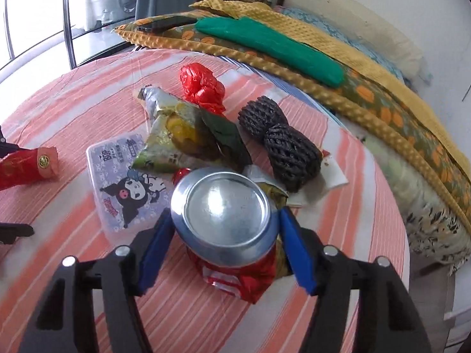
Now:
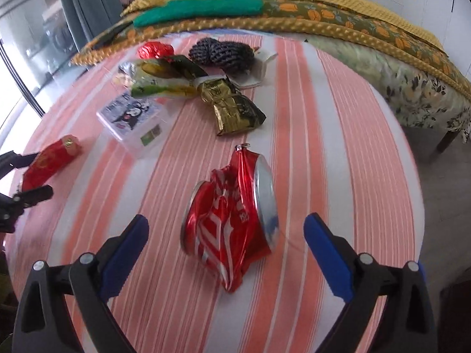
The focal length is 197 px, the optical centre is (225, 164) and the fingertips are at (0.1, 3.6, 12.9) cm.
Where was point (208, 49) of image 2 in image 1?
[268, 125]
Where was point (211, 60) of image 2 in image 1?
[265, 144]
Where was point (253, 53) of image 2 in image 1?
[320, 164]
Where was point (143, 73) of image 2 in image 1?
[164, 134]
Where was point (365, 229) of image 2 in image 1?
out of view
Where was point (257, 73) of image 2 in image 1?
[312, 193]
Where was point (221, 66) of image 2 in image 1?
[275, 165]
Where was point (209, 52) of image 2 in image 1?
[267, 132]
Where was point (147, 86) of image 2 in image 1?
[161, 163]
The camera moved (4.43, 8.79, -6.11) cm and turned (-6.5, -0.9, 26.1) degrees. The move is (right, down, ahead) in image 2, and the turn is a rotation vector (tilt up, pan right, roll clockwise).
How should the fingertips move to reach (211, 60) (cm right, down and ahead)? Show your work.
Match in image 1: (265, 144)
Lens distortion: too large to triangulate
Depth ≈ 24.0 cm
Right of the camera ≈ -1.8 cm
Down from the camera ≈ -14.1 cm
Offset = (right, down, depth) - fingertips = (-1.8, -14.1, 24.0) - (0.1, 3.6, 12.9) = (-1.9, -17.7, 11.1) cm
If I closed now, would that point be between the fingertips? no
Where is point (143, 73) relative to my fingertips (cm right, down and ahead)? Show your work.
Match in image 1: (164, 134)
Lens distortion: too large to triangulate
Depth ≈ 18.7 cm
Right of the camera ≈ -9.1 cm
Down from the camera ≈ -10.1 cm
Offset = (right, down, depth) - fingertips = (-9.1, -10.1, 18.7) - (0.1, 3.6, 12.9) = (-9.2, -13.7, 5.8) cm
If I closed now, would that point be between the fingertips? no
